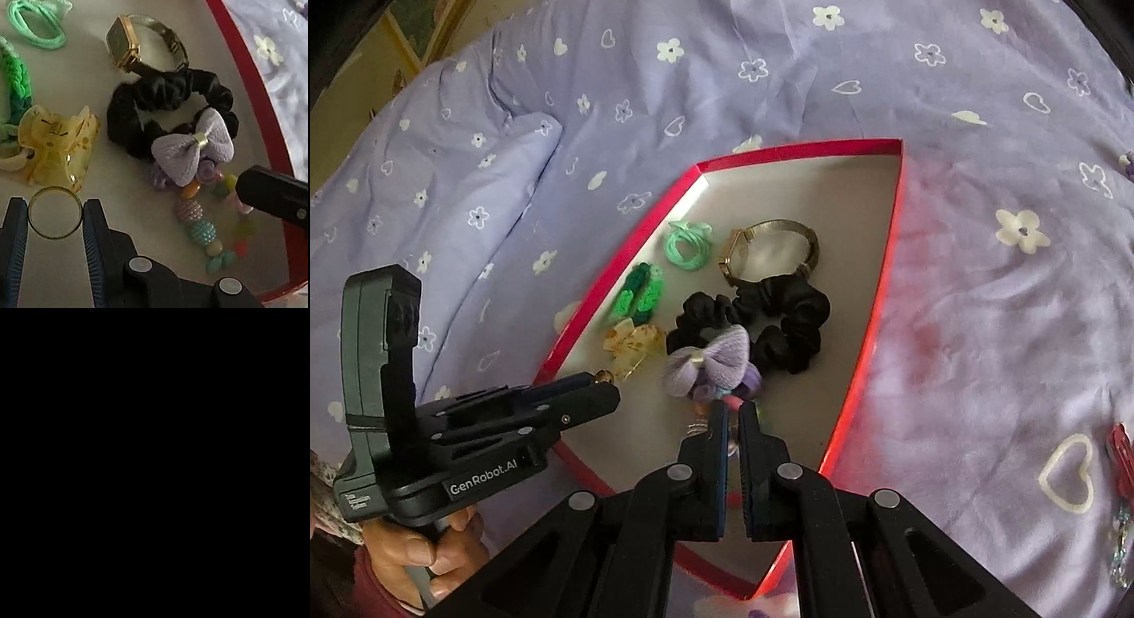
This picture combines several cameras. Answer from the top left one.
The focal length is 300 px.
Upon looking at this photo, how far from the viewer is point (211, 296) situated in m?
0.078

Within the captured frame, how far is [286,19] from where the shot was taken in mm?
379

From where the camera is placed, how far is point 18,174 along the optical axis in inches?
5.16

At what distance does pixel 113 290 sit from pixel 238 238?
4.37 inches

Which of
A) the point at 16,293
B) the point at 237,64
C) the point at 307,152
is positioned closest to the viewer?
the point at 16,293

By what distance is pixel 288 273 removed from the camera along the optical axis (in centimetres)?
16.2

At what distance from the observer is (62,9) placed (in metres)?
0.178

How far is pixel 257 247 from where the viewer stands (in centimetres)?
16.9

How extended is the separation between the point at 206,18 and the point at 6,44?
0.601 ft

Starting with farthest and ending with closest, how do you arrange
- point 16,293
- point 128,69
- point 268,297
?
point 128,69
point 268,297
point 16,293

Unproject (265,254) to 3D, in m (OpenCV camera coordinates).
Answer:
(0.071, 0.059, 0.168)

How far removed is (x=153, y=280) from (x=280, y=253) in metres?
0.126

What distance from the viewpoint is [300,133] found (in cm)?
26.2

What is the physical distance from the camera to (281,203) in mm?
138

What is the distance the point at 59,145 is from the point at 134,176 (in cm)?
4.7

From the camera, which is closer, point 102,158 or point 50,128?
point 50,128

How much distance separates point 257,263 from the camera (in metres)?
0.164

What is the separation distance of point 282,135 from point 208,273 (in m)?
0.098

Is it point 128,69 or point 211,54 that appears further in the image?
point 211,54

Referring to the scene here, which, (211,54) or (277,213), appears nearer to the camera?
(277,213)

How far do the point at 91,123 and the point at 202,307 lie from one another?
0.322 feet

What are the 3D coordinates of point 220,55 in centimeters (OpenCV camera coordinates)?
(5.8, -7.8, 23.9)

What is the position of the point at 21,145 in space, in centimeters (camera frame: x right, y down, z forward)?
(-5.9, -0.3, 12.5)
